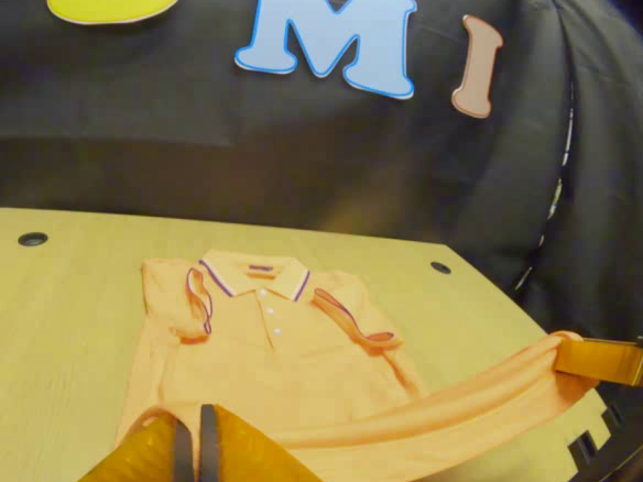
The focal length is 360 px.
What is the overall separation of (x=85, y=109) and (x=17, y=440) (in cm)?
67.9

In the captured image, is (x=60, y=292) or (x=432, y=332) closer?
(x=60, y=292)

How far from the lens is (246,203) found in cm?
76.4

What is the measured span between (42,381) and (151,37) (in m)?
0.704

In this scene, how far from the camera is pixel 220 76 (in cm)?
62.0

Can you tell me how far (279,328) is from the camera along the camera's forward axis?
0.472m

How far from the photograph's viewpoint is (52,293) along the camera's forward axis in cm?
38.2

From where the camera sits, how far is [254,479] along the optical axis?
0.081 m

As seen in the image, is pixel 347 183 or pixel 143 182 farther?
pixel 347 183

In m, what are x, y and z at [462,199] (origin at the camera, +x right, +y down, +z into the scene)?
(0.414, -0.131, 0.946)

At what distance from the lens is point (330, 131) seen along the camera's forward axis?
2.452 ft

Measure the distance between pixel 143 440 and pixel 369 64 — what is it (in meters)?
0.816

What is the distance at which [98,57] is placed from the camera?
0.512 meters

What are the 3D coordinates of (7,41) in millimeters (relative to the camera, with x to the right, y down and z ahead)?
(-592, -522, 403)

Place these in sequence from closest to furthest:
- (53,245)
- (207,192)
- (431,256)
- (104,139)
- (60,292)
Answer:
(60,292) < (53,245) < (104,139) < (207,192) < (431,256)

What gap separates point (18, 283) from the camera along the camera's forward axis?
37.2 cm

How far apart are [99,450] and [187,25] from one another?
2.597 ft

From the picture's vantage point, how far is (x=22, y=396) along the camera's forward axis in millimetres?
219

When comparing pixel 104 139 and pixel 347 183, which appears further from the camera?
pixel 347 183

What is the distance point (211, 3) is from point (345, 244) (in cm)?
66.8

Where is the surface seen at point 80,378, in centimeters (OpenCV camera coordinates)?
(-24.0, 16.8, 27.8)

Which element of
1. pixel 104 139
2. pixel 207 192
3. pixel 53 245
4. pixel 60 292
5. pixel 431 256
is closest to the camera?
pixel 60 292

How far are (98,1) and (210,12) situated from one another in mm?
238
